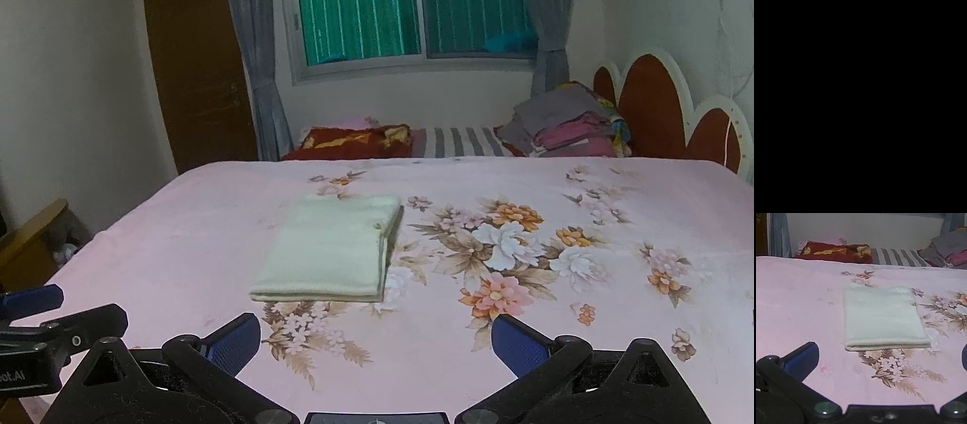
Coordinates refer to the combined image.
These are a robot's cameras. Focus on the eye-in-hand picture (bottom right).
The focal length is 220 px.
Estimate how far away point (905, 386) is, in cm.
35.4
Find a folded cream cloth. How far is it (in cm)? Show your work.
Pixel: (882, 318)
Edge pixels: (844, 317), (919, 315)
Span in pixels = √((919 - 844)² + (317 - 315)²) = 75 px
Actual span ≈ 17.7 cm
Distance from the camera = focal length · actual span / span in pixels = 220 · 17.7 / 75 = 51.9 cm
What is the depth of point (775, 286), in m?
0.64
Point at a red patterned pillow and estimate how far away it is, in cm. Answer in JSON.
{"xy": [834, 250], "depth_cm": 172.0}
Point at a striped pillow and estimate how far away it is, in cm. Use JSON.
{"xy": [900, 257], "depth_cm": 201.7}
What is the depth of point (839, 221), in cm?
213.5
